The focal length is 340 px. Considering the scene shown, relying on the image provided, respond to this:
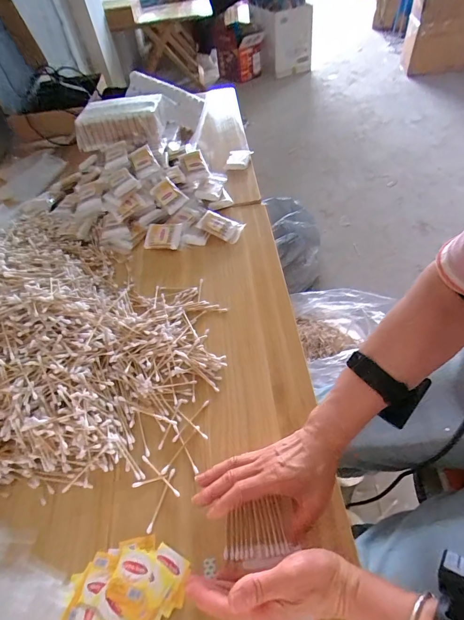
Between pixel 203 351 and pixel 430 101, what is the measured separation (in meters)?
2.38

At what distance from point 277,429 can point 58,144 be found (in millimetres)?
1162

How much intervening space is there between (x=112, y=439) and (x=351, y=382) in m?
0.33

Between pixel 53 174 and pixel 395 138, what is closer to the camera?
pixel 53 174

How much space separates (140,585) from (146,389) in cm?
23.3

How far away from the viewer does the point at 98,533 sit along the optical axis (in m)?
0.41

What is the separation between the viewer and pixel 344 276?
1.41 meters

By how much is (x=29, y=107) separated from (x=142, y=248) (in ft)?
2.94

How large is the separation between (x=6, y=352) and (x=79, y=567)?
0.988 ft

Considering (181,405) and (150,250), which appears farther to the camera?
(150,250)

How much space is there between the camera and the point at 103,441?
1.512ft

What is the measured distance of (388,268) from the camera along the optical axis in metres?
1.40

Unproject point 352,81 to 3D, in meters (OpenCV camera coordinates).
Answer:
(0.836, -1.582, 2.326)

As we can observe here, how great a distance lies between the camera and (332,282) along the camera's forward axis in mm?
1402

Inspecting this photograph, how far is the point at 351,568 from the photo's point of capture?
30.2 cm

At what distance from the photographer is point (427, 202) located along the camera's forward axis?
1.61m

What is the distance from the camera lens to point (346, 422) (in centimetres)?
38.0

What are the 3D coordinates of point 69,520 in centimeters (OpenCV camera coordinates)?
(-20.7, 26.6, 42.6)

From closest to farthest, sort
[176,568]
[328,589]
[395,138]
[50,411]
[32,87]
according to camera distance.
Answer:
[328,589]
[176,568]
[50,411]
[32,87]
[395,138]

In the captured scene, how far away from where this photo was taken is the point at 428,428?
1.432 feet

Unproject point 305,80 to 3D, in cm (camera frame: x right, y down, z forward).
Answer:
(51.2, -159.4, 233.3)

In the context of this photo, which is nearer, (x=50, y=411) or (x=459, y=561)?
(x=459, y=561)

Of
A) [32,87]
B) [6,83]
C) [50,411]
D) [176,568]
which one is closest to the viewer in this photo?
[176,568]
